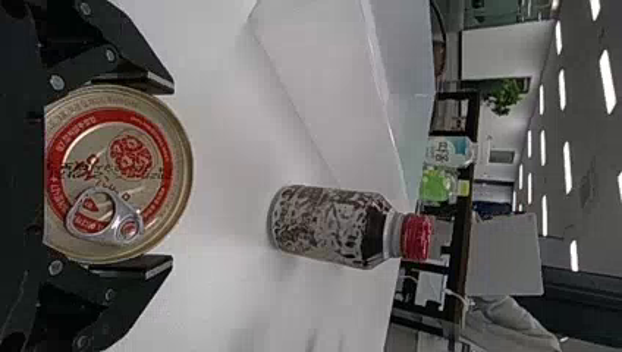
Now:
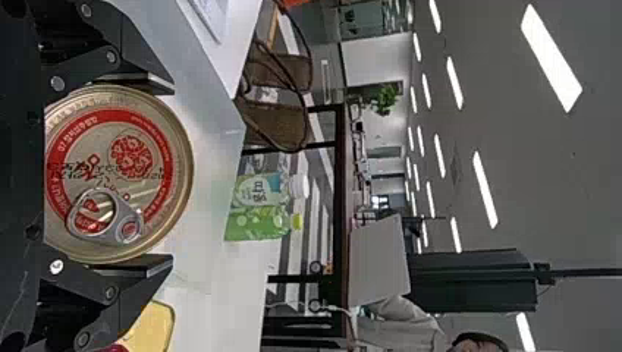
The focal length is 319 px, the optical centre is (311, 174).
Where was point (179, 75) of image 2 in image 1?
[405, 37]
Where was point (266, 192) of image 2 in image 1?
[450, 154]
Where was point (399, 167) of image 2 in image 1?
[509, 175]
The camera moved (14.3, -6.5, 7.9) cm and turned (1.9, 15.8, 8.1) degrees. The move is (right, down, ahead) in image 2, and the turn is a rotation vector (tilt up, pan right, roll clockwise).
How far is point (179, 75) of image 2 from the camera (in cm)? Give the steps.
Same point in image 1: (405, 37)
Lens distortion: small
Without the rotation = (405, 37) rotated by (-1.9, -15.8, -8.1) degrees = (296, 48)
Disparity in x = 296 - 179 = 117 px
Pixels from centre = 296 - 311 = -15 px
Depth = (focal length * move right - pixels from centre * move ahead) / disparity = (319 * 14.3 - (-15) * 7.9) / 117 = (4561.7 - (-118.5)) / 117 = 4680.2 / 117 = 40.0 cm
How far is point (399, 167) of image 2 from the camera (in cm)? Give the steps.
Same point in image 1: (509, 175)
Lens distortion: small
Without the rotation = (509, 175) rotated by (-1.9, -15.8, -8.1) degrees = (402, 166)
Disparity in x = 402 - 399 = 3 px, too small to triangulate
Depth ≈ 738.7 cm
